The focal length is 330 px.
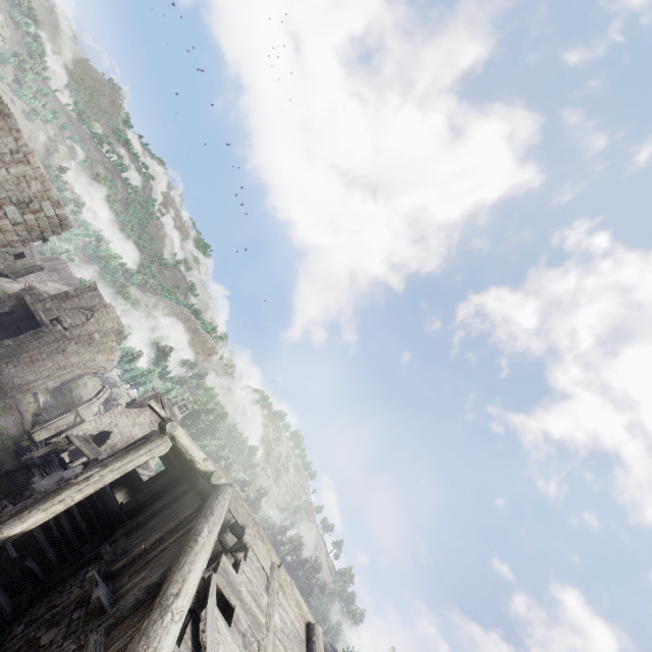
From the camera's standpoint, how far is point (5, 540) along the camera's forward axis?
6863 millimetres

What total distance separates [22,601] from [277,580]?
20.9 feet

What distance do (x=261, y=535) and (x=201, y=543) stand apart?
116 inches

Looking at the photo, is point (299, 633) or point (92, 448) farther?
point (92, 448)

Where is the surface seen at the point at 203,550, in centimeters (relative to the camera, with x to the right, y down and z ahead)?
(-247, 451, 655)

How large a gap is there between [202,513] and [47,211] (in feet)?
47.6

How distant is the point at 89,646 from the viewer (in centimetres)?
506

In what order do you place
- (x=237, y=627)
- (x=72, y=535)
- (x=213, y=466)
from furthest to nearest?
(x=72, y=535) → (x=213, y=466) → (x=237, y=627)

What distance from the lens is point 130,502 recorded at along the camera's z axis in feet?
38.4

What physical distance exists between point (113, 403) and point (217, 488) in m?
72.6

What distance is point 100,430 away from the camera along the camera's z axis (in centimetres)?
3284

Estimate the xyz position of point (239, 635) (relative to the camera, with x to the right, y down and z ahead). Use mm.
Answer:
(-1683, 6046, 6375)

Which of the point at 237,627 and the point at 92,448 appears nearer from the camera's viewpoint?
the point at 237,627

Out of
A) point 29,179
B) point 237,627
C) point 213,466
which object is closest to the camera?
point 237,627

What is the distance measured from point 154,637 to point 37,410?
40260mm

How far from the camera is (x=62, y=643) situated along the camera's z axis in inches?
228

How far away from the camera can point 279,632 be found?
757 centimetres

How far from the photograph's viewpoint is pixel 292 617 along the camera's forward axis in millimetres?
8648

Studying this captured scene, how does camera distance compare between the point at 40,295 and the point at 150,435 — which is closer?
the point at 150,435

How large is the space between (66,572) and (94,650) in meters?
5.65

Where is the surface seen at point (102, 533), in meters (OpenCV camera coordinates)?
(-7.28, 6.75, 10.62)

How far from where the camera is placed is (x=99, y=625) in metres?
5.46

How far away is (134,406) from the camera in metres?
39.4
